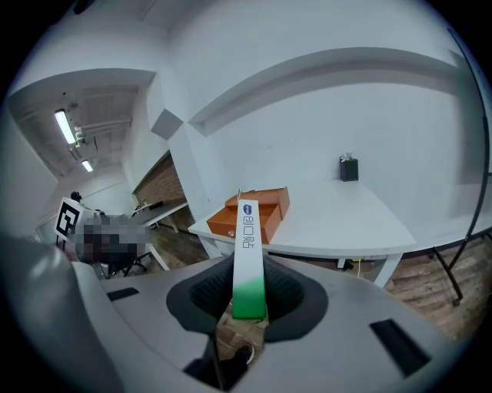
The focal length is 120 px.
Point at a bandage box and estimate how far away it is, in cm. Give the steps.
Pixel: (247, 257)
Edge pixels: (234, 256), (262, 256)
Apparent size = 262 - 234 = 28 px
Physical size ≈ 2.4 cm
Distance from the camera = focal length * physical size / apparent size = 120 * 2.4 / 28 = 10.3 cm
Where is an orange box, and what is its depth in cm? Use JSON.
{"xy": [270, 223], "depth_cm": 34.7}
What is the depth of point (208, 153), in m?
1.149
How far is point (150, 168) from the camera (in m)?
1.936
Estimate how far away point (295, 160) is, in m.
0.806
